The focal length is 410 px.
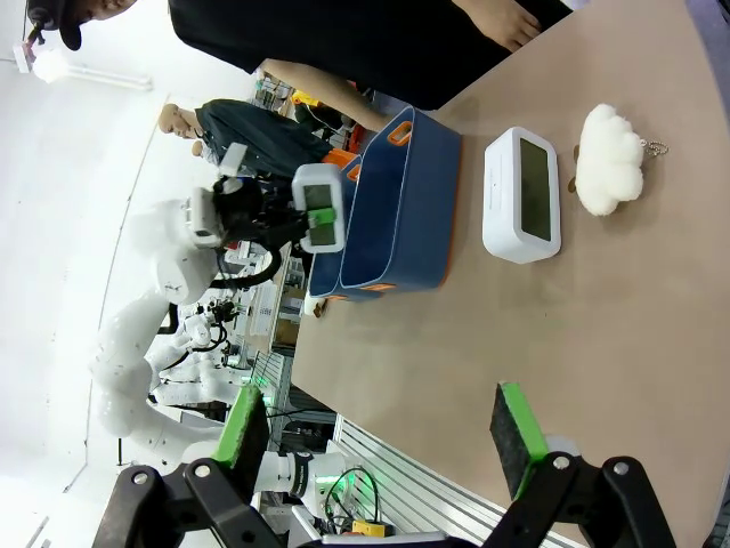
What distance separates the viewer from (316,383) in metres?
1.02

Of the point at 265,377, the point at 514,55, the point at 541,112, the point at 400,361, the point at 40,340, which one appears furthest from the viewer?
the point at 40,340

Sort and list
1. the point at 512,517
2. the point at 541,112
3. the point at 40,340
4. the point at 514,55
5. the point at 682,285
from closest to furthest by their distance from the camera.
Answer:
1. the point at 512,517
2. the point at 682,285
3. the point at 541,112
4. the point at 514,55
5. the point at 40,340

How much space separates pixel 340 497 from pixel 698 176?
43.03 inches

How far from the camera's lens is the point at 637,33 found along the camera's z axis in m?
0.31

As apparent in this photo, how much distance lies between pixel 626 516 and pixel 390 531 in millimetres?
874

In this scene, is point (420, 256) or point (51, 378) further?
point (51, 378)

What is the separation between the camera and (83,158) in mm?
4518

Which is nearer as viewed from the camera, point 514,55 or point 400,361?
point 514,55

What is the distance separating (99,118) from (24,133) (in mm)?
1201

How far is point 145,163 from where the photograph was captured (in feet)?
16.45

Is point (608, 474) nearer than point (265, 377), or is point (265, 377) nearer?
point (608, 474)

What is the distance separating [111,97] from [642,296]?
6.43 meters

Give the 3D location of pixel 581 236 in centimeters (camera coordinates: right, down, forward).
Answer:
(21.2, -4.4, 36.7)

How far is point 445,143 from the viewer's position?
0.59m

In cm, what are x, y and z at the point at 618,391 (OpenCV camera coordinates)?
(21.1, 9.1, 29.2)

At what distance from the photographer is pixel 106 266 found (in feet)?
15.16

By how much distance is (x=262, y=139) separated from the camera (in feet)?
6.73

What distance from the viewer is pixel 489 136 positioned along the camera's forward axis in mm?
544

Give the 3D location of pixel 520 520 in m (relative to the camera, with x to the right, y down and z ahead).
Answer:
(0.037, 0.057, 0.082)

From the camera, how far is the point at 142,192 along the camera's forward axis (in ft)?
16.32

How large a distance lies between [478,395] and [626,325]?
20.8 centimetres

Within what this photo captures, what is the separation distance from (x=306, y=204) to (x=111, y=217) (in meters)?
5.29
